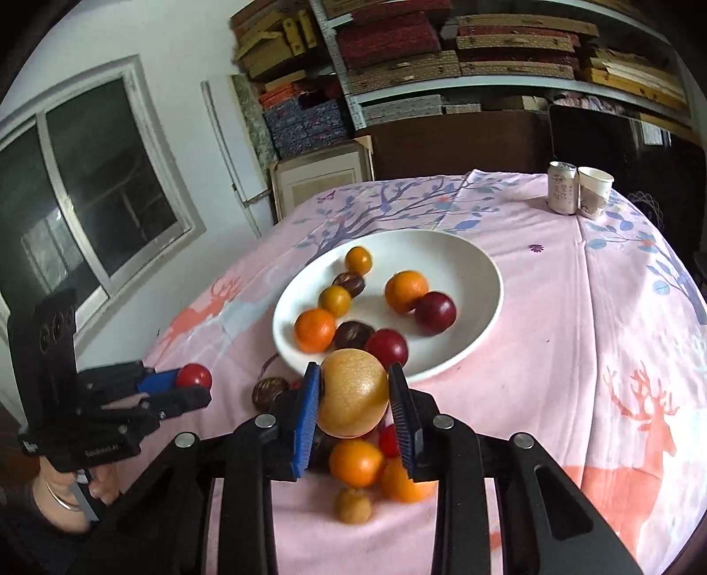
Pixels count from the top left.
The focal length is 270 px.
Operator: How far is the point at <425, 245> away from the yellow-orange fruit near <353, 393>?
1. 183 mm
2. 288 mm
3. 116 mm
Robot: 2.
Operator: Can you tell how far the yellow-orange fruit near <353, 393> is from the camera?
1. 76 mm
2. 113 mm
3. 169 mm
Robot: 2.
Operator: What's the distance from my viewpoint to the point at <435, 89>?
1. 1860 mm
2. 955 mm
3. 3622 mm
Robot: 2.
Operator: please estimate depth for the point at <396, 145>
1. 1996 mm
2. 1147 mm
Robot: 2.
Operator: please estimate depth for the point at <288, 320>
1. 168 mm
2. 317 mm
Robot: 2.
